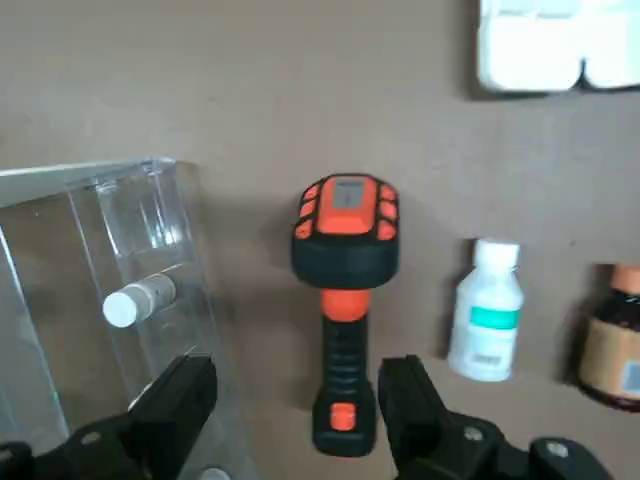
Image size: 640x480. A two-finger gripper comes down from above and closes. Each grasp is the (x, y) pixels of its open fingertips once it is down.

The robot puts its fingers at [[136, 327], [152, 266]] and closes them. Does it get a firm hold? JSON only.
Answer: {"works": true}

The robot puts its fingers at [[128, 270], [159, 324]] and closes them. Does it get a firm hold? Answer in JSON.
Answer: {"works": true}

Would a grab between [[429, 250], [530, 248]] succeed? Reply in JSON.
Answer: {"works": false, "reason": "off_balance"}

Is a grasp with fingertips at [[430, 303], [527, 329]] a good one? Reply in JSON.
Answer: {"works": true}

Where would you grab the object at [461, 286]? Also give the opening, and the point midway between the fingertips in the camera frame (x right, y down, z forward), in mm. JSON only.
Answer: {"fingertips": [[438, 297], [523, 306]], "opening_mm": 64, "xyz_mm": [121, 44, 296]}

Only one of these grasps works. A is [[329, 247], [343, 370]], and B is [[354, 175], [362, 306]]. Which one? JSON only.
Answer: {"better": "B", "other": "finger_hits_object"}

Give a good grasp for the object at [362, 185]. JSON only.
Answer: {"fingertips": [[281, 246], [412, 250]]}

